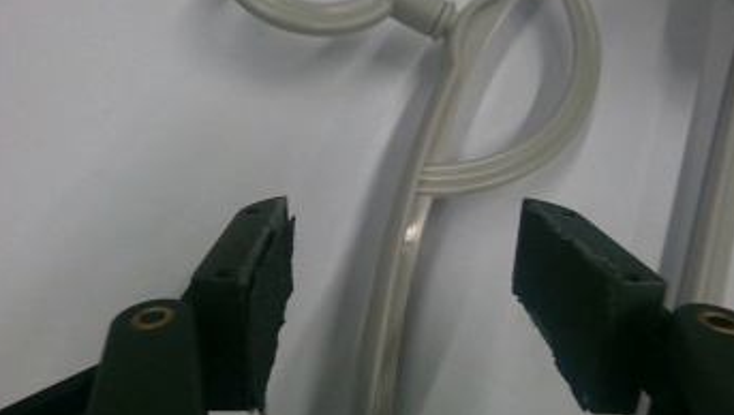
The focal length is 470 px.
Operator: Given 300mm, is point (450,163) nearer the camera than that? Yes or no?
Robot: yes
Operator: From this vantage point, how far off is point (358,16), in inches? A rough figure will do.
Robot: around 7in
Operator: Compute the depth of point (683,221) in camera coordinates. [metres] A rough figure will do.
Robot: around 0.16m
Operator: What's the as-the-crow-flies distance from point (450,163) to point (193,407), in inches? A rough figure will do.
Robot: around 5in
